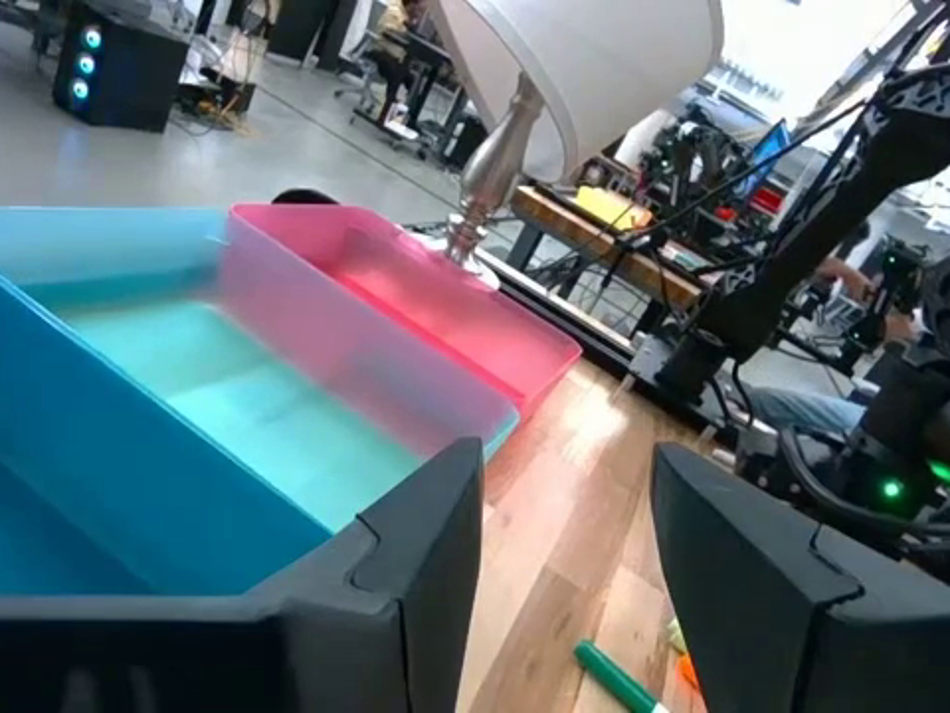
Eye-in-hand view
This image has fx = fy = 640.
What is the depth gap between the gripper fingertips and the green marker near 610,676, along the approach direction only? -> Still 15.3 cm.
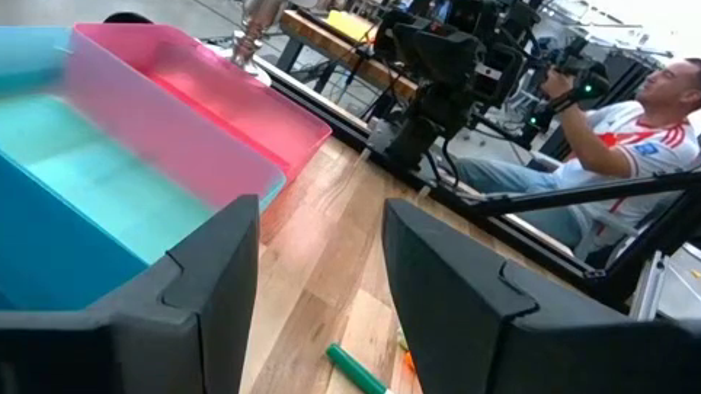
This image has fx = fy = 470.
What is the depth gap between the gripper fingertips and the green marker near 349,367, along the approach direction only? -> Still 15.5 cm.
